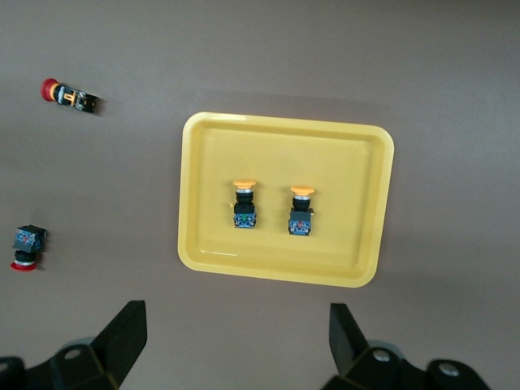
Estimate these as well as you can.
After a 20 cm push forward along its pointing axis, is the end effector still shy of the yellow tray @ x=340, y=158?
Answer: yep
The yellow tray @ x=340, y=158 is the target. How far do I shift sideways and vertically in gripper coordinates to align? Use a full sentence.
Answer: The sideways and vertical offset from the gripper's axis to the yellow tray @ x=340, y=158 is 5.6 in to the right and 3.1 in up.
